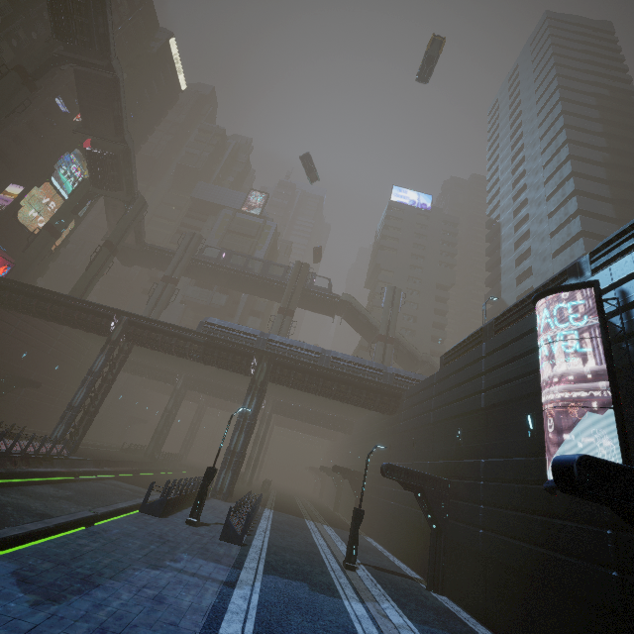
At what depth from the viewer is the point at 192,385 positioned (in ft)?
154

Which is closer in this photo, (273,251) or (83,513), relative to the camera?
(83,513)

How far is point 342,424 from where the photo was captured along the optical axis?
153ft

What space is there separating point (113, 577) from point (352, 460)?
3870 cm

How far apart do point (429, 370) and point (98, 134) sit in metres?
51.5

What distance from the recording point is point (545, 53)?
166ft

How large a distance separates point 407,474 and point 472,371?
21.5ft

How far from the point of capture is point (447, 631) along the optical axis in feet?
34.1

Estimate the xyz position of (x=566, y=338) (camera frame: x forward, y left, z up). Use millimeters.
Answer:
(11922, -9370, -801)

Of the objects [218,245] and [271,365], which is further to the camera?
[218,245]

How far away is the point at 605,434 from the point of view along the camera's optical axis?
31.3ft

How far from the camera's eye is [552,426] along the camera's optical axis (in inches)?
452

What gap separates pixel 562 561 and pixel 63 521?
1687 cm

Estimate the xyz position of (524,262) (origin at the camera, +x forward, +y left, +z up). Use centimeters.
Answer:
(4038, -2643, 700)

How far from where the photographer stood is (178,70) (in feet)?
207

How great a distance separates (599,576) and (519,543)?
10.4 feet

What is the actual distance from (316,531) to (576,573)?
57.2ft

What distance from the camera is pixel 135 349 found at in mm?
41125

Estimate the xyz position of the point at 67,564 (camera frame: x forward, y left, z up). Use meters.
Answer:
(7.79, 6.12, -6.07)

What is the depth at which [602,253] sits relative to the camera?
37.8ft

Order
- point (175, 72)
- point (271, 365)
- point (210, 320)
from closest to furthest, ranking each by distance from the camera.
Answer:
1. point (210, 320)
2. point (271, 365)
3. point (175, 72)

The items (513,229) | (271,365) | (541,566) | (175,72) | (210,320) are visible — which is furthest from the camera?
(175,72)

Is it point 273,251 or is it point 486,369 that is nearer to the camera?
point 486,369
